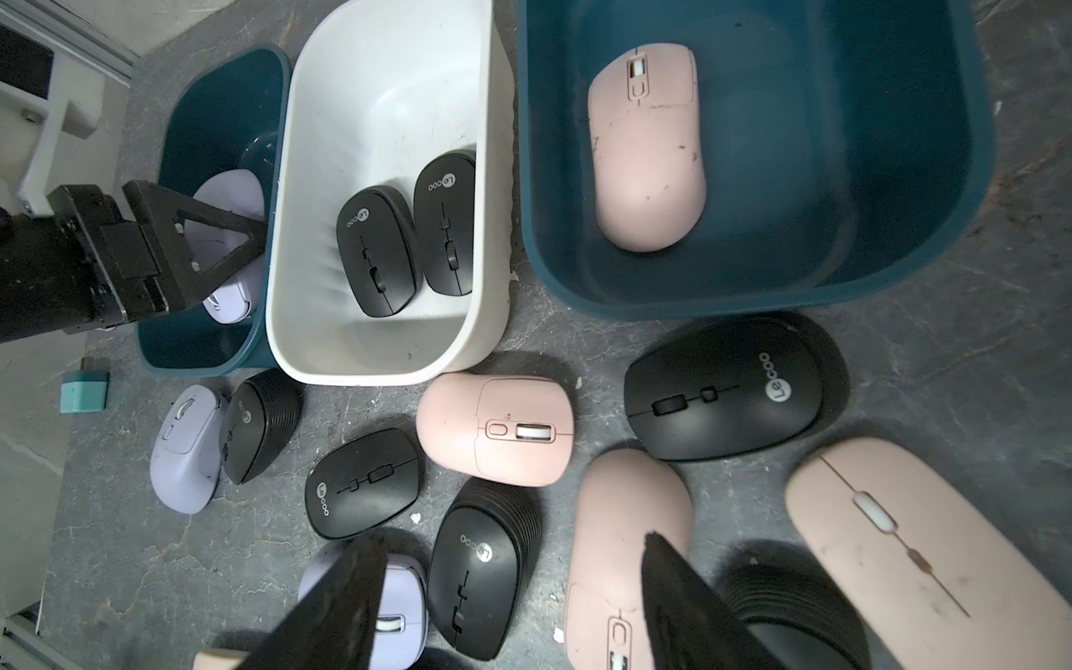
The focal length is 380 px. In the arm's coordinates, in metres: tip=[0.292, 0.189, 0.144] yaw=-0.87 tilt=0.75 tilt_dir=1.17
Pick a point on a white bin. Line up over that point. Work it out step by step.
White bin: at (403, 77)
Where the gripper would land: (601, 479)
Error right in the image ≈ -0.146 m
Error up in the image ≈ 0.276 m
Image right, in the arm's axes = (cos(yaw), sin(yaw)) = (cos(-0.87), sin(-0.87)) = (0.645, -0.764)
Image up, in the arm's axes = (-sin(yaw), cos(yaw)) = (0.764, 0.645)
Move = error right · image right + error up · image up = -0.146 · (0.645, -0.764) + 0.276 · (0.764, 0.645) = (0.117, 0.290) m
Goal = tip + move = (0.292, 0.189) + (0.117, 0.290) = (0.409, 0.479) m
Length of the move = √(0.117² + 0.290²) = 0.313 m
Lined up already (within 0.02 m)? 0.313 ≥ 0.02, so no
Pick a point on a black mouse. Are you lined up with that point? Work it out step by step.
Black mouse: at (486, 550)
Where the gripper would land: (601, 479)
Error right in the image ≈ -0.063 m
Error up in the image ≈ -0.038 m
Image right, in the arm's axes = (cos(yaw), sin(yaw)) = (cos(-0.87), sin(-0.87)) = (0.645, -0.764)
Image up, in the arm's axes = (-sin(yaw), cos(yaw)) = (0.764, 0.645)
Move = error right · image right + error up · image up = -0.063 · (0.645, -0.764) + (-0.038) · (0.764, 0.645) = (-0.070, 0.024) m
Goal = tip + move = (0.292, 0.189) + (-0.070, 0.024) = (0.222, 0.213) m
Length of the move = √((-0.070)² + 0.024²) = 0.074 m
Lined up (within 0.02 m)? 0.074 ≥ 0.02, so no
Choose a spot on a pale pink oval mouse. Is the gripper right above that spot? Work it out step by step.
Pale pink oval mouse: at (493, 422)
Where the gripper would land: (601, 479)
Error right in the image ≈ -0.057 m
Error up in the image ≈ 0.027 m
Image right, in the arm's axes = (cos(yaw), sin(yaw)) = (cos(-0.87), sin(-0.87)) = (0.645, -0.764)
Image up, in the arm's axes = (-sin(yaw), cos(yaw)) = (0.764, 0.645)
Move = error right · image right + error up · image up = -0.057 · (0.645, -0.764) + 0.027 · (0.764, 0.645) = (-0.016, 0.061) m
Goal = tip + move = (0.292, 0.189) + (-0.016, 0.061) = (0.276, 0.250) m
Length of the move = √((-0.016)² + 0.061²) = 0.063 m
Lined up (within 0.02 m)? 0.063 ≥ 0.02, so no
